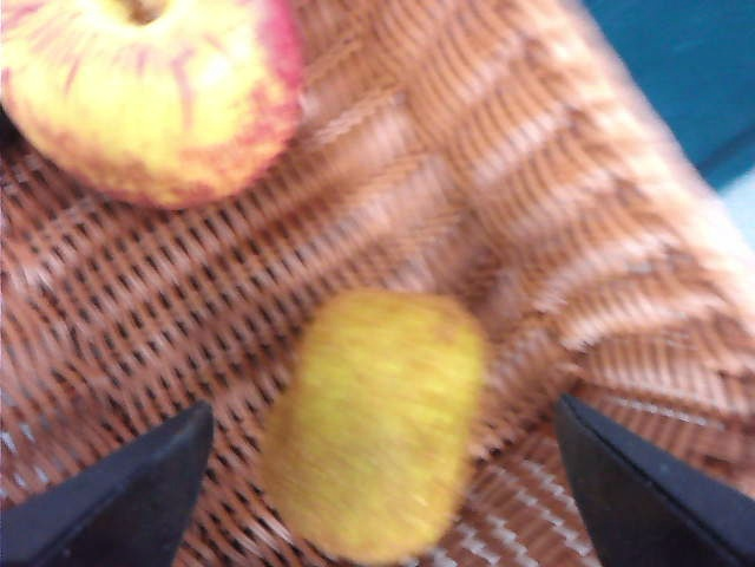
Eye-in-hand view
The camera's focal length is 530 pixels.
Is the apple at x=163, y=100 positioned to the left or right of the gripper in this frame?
left

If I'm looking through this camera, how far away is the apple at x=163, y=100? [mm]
112

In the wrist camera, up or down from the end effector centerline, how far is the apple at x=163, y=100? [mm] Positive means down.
-67

